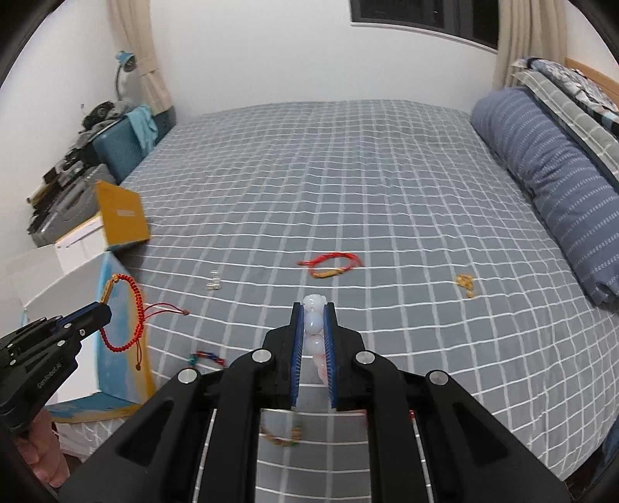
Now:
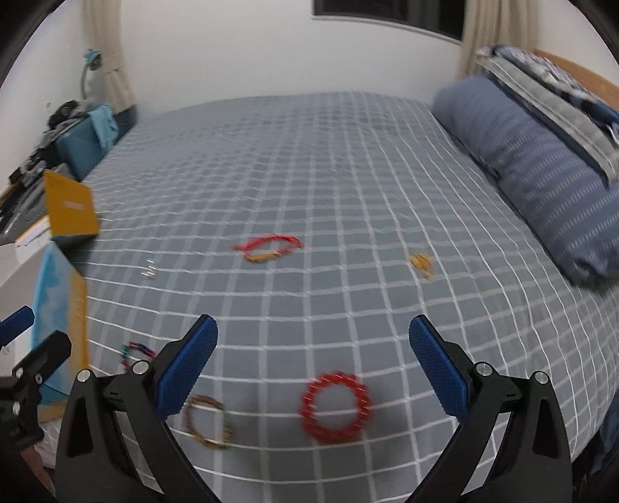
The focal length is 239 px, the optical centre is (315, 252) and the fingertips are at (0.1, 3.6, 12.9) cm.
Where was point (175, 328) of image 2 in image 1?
[247, 338]
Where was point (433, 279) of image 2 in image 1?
[474, 298]
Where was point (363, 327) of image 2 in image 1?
[416, 340]
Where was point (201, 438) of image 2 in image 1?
[272, 436]
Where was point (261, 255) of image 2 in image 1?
[326, 271]
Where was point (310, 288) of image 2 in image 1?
[371, 303]
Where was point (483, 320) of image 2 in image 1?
[513, 337]
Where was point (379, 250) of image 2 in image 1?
[429, 268]
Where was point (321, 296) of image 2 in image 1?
[381, 310]
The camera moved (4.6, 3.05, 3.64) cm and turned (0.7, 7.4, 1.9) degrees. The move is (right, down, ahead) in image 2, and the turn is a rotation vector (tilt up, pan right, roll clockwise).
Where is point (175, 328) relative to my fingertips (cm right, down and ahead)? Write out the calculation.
Same point in image 1: (247, 338)
Lens distortion: too large to triangulate
Depth ≈ 24.9 cm
Right of the camera ≈ -17.4 cm
Down from the camera ≈ 9.4 cm
From the fingertips = (right, down, depth) - fingertips = (-17.4, 9.4, 24.9) - (0.1, 3.6, 12.9) = (-17.5, 5.8, 12.0) cm
Is that point where the fingertips would close? no
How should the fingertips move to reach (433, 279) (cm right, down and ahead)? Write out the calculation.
Same point in image 1: (474, 298)
Lens distortion: too large to triangulate
Depth ≈ 30.3 cm
Right of the camera ≈ 16.4 cm
Down from the camera ≈ 3.7 cm
From the fingertips = (right, down, depth) - fingertips = (16.4, 3.7, 30.3) - (0.1, 3.6, 12.9) = (16.3, 0.1, 17.4) cm
Is that point where the fingertips would close? no
